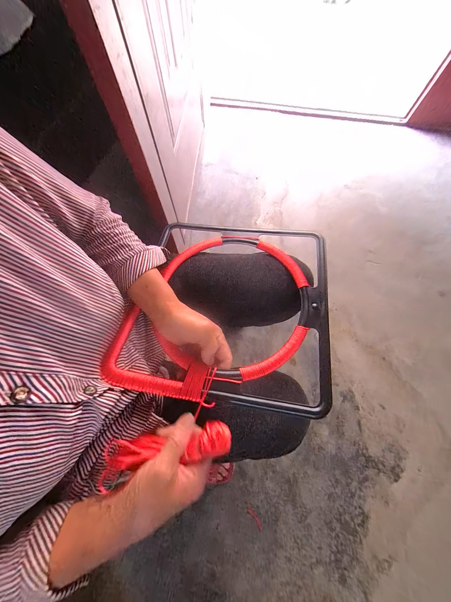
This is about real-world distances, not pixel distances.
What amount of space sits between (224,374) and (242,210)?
961 millimetres

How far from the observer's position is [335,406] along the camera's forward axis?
0.674 metres

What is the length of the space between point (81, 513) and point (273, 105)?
7.573 feet

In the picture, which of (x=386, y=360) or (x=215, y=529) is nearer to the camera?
(x=215, y=529)

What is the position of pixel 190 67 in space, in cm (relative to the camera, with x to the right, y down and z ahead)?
(-11.1, -73.5, 62.7)

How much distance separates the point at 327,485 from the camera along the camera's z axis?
594 millimetres

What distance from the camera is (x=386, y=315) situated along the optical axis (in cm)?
82.5

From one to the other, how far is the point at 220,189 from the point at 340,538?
4.836 ft

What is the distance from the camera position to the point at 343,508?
574 mm

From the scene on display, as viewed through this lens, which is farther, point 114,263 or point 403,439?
point 403,439

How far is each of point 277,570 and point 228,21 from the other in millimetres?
1236

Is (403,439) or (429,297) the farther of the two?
(429,297)

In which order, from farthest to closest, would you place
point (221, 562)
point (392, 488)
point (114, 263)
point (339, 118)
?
1. point (339, 118)
2. point (392, 488)
3. point (221, 562)
4. point (114, 263)

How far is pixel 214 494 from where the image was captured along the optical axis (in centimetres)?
59.8

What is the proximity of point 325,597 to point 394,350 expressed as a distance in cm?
71.6

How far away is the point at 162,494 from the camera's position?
21.7 cm

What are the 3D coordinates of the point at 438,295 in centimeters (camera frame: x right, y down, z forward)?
(89.9, -2.5, 83.6)

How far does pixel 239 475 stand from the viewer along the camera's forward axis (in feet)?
2.007

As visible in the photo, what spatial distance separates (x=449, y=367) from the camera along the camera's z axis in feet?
2.365

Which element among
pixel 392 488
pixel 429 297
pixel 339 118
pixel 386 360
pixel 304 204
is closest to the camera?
pixel 392 488

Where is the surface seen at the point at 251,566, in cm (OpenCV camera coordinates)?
(6.9, 69.3, 52.0)

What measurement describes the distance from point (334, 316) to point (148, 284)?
743 mm

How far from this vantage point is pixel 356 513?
570mm
